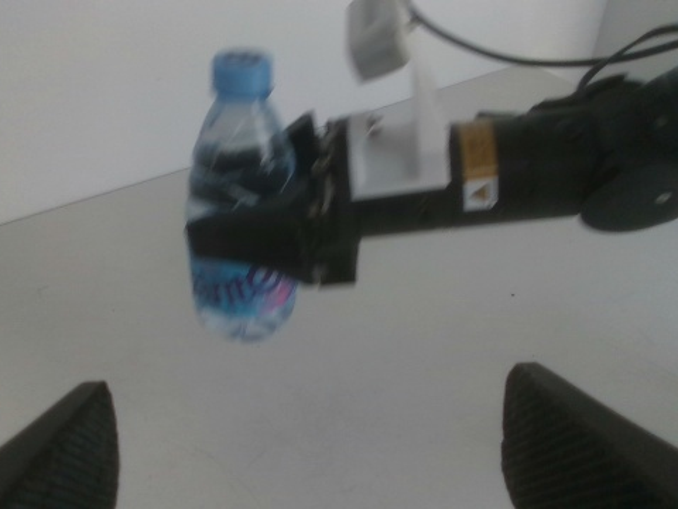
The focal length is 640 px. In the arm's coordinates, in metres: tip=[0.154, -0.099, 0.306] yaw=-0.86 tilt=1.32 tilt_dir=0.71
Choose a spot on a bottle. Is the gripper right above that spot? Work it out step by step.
Bottle: pixel (245, 156)
Spot straight below the gripper: below the image
Offset right in the image ≈ -0.029 m
Offset up in the image ≈ 0.216 m
Image right, in the arm's axes = (cos(yaw), sin(yaw)) = (cos(-0.86), sin(-0.86)) = (0.652, -0.758)
Image up, in the arm's axes = (-sin(yaw), cos(yaw)) = (0.758, 0.652)
Move = offset right × image right + offset up × image up = -0.029 × (0.652, -0.758) + 0.216 × (0.758, 0.652) = (0.145, 0.163) m
New position = tip + move = (0.154, -0.099) + (0.145, 0.163) = (0.299, 0.064) m
Length of the move = √(0.145² + 0.163²) = 0.218 m
Lined up (within 0.02 m)? 0.218 ≥ 0.02, so no
